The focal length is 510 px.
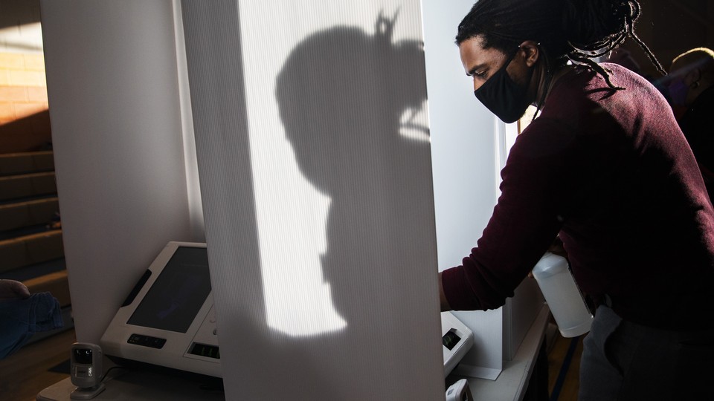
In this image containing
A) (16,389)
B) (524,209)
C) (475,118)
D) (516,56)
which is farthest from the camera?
(16,389)

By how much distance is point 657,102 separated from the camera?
34.2 inches

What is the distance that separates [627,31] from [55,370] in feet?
12.2

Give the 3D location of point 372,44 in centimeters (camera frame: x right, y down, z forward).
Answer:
(2, -23, 77)

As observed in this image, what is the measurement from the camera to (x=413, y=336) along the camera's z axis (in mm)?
811

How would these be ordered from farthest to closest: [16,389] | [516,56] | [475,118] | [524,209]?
1. [16,389]
2. [475,118]
3. [516,56]
4. [524,209]

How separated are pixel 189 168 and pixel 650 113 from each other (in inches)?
57.1

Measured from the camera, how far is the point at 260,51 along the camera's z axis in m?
0.86

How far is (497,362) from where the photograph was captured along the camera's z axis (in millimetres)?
1400

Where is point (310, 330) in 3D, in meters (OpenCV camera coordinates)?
(-0.08, 0.22, 0.88)

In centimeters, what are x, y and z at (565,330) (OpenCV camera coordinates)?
(51, 32, 127)

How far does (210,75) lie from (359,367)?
0.56 meters

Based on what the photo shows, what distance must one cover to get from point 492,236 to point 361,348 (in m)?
0.28

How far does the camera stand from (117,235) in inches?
61.6

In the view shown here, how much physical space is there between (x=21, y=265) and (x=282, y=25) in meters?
4.53

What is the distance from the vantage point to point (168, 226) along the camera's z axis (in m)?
1.75

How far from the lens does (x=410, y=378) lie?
82cm

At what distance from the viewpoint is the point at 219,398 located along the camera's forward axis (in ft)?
4.41

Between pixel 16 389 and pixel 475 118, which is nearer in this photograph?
pixel 475 118

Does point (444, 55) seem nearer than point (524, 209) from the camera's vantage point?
No

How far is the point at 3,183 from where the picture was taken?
4621mm

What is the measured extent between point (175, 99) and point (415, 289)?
4.26 ft

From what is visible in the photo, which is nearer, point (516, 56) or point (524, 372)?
point (516, 56)
